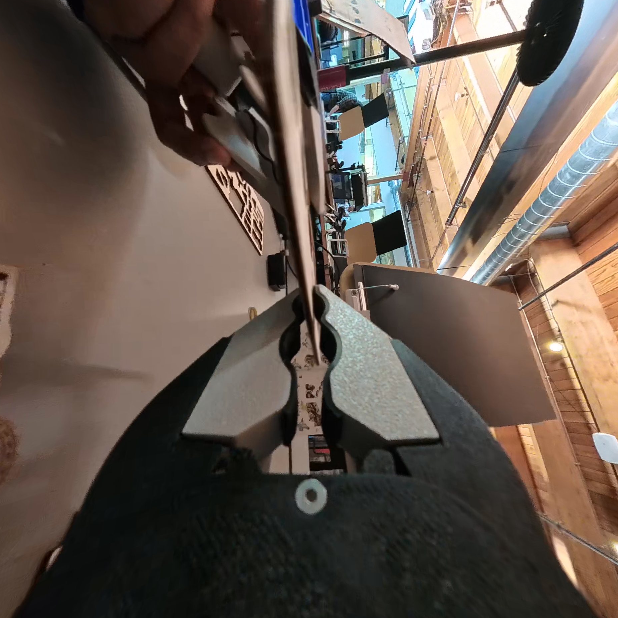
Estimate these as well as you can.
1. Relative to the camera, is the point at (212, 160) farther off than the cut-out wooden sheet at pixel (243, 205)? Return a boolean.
False
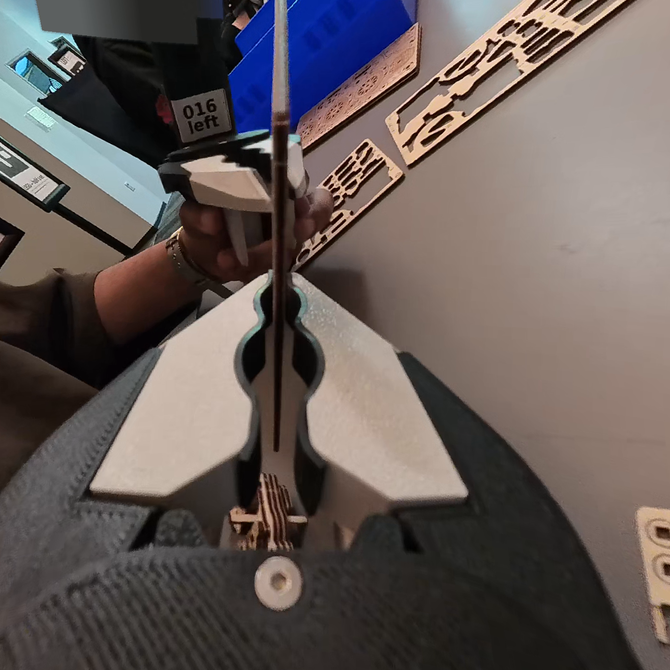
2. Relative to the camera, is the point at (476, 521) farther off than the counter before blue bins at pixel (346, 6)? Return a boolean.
False
